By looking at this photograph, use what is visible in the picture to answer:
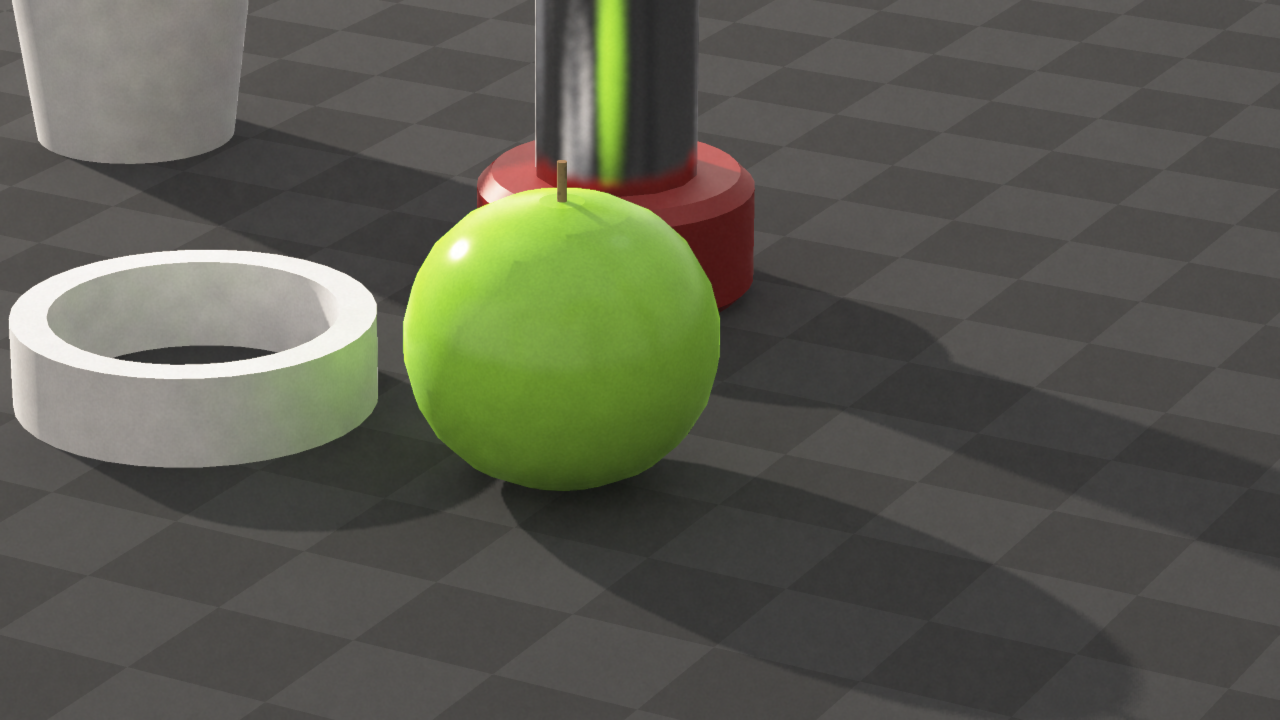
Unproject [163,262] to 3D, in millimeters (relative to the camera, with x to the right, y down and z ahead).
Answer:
(-128, -26, 1129)

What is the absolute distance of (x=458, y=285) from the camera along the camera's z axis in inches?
40.02

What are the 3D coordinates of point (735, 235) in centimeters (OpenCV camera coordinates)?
(2.6, -3.4, 115.6)

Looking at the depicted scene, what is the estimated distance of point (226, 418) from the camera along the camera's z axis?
1056 mm

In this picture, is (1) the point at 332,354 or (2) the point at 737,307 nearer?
(1) the point at 332,354

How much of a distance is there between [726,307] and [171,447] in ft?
0.596

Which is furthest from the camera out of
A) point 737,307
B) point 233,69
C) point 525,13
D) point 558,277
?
point 525,13

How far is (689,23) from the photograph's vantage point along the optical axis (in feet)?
3.752

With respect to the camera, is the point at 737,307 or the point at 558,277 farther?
the point at 737,307

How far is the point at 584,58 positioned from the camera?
44.73 inches

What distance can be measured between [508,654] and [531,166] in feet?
0.806

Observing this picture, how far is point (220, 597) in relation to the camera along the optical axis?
0.986 m

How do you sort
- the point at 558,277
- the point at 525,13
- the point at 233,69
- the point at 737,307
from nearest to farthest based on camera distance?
the point at 558,277 < the point at 737,307 < the point at 233,69 < the point at 525,13

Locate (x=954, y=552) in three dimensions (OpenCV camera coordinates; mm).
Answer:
(76, 46, 1013)

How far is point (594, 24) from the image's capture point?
1132 millimetres

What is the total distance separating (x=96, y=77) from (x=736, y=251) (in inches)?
8.92

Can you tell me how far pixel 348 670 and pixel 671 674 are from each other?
73 millimetres

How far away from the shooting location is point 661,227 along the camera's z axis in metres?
1.033

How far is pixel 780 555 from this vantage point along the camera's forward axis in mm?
1011

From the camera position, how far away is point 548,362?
1.006 m

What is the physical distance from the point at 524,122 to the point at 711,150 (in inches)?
5.80

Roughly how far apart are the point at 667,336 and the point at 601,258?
0.025 metres
